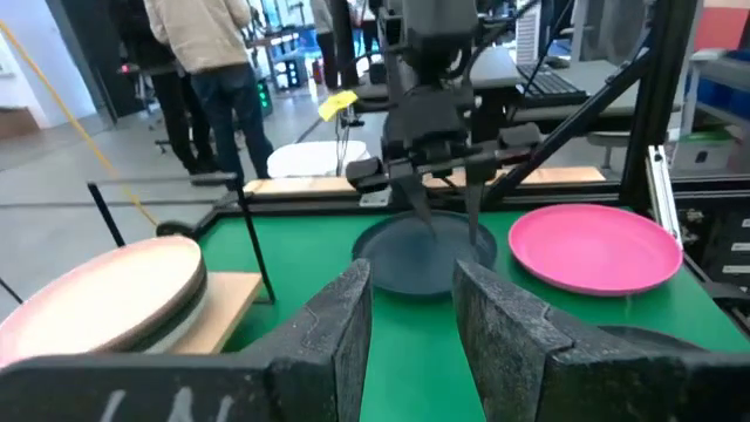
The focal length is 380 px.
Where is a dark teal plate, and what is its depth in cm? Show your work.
Pixel: (410, 264)
Edge pixels: (353, 257), (497, 251)
Size in the image = √((497 - 353)² + (257 - 251)²) = 144 px
True size ≈ 20.0 cm
Depth = focal length × true size / size in the image = 380 × 20.0 / 144 = 52.8 cm
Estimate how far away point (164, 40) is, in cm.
224.1
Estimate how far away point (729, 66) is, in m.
1.947
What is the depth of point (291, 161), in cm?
161.7
